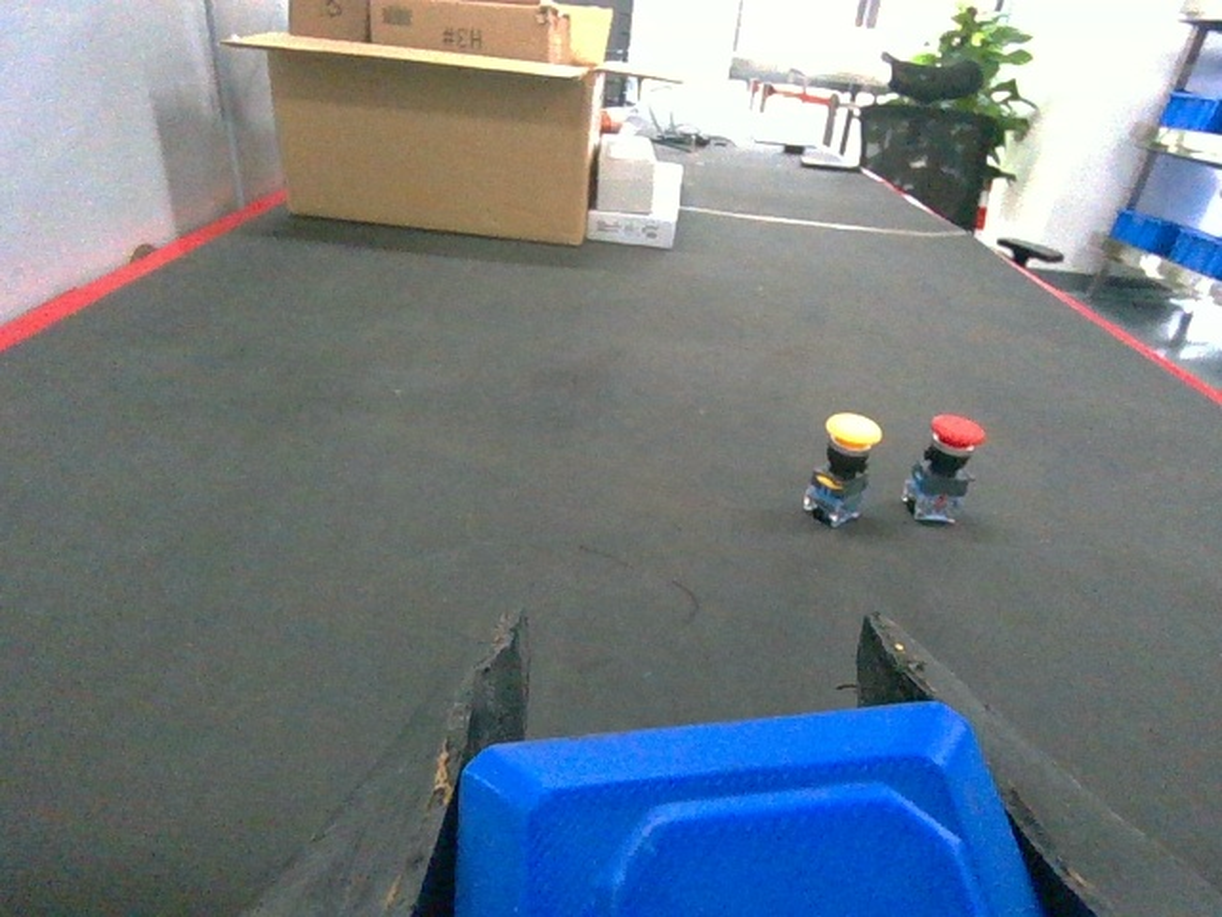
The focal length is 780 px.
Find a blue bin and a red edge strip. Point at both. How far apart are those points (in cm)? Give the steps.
Blue bin: at (863, 812), depth ~ 6.0 cm
Red edge strip: at (83, 297), depth ~ 84.9 cm
Gap in the image plane ~ 66.0 cm
Depth gap = 84.9 - 6.0 = 78.9 cm
Total distance = sqrt(gap in the image plane**2 + depth gap**2) = sqrt(66.0**2 + 78.9**2) = 102.9 cm
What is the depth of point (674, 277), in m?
1.117
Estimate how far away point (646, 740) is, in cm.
6.8
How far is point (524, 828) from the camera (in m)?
0.064
